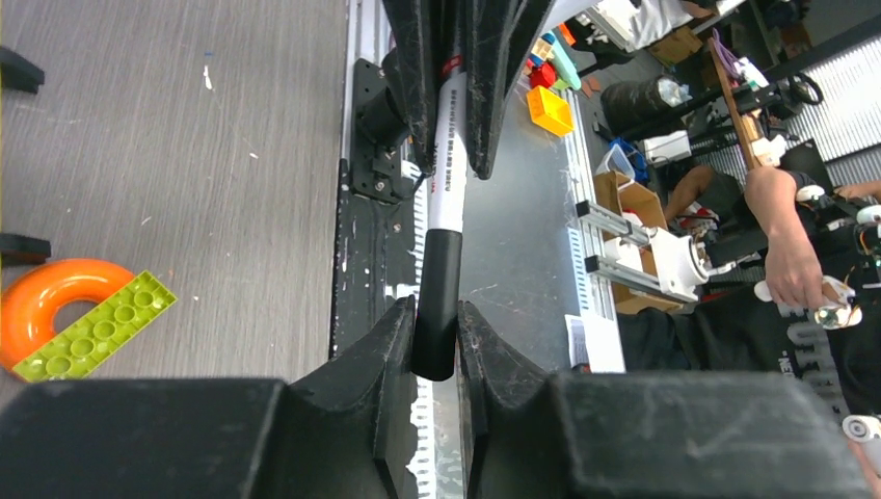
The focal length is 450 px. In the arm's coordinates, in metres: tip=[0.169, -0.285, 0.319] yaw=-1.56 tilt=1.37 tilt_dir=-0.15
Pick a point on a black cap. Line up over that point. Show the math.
Black cap: at (436, 301)
Going straight down, the gripper lands at: (201, 398)
Offset right in the image ≈ -0.013 m, ignoring height (the point only appears right of the landing spot because of the viewpoint)
Offset up in the image ≈ -0.006 m, ignoring height (the point only appears above the landing spot because of the viewpoint)
Image right, in the arm's axes = (cos(yaw), sin(yaw)) = (cos(-1.56), sin(-1.56)) = (0.011, -1.000)
Image up, in the arm's axes = (-sin(yaw), cos(yaw)) = (1.000, 0.011)
Move = offset right × image right + offset up × image up = -0.013 × (0.011, -1.000) + (-0.006) × (1.000, 0.011) = (-0.006, 0.013) m
Goal = tip + move = (0.169, -0.285) + (-0.006, 0.013) = (0.163, -0.272) m
Length of the move = √((-0.006)² + 0.013²) = 0.014 m
Lined up already (within 0.02 m)? 0.014 < 0.02, so yes
